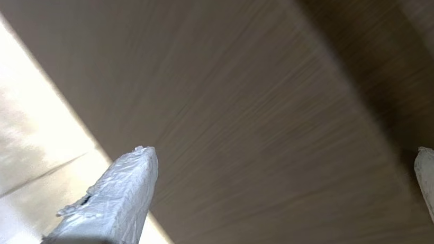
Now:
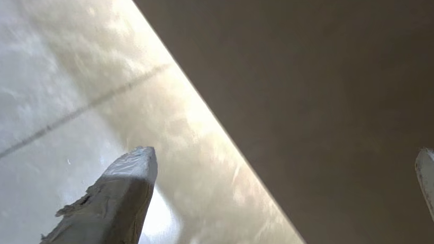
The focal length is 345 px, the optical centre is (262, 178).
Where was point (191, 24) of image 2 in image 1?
[120, 126]
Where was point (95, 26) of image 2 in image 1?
[13, 110]
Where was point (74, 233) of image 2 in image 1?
on the gripper
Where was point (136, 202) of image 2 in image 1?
on the gripper
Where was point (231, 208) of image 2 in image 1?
out of view
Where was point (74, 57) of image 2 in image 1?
out of view
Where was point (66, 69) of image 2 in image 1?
out of view
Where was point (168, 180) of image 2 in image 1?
out of view
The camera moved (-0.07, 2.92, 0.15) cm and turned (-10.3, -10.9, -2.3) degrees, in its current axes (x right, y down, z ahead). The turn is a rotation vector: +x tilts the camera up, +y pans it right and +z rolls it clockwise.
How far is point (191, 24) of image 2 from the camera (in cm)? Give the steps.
In image 1: (120, 126)
Lens distortion: small
Corrected for the turn = (120, 126) rotated by (10.3, 10.9, 2.3) degrees = (191, 61)
Shift in y = 61 - 24 = 37 px
Pixels from centre = 61 - 178 = -117 px
Depth = (focal length · move down - pixels from centre · move ahead) / shift = (345 · 2.92 - (-117) · 0.15) / 37 = (1007.4 - (-17.55)) / 37 = 1024.95 / 37 = 27.7 cm
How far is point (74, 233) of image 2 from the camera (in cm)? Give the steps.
In image 1: it moves with the camera, so can't triangulate
Estimated depth ≈ 8.7 cm
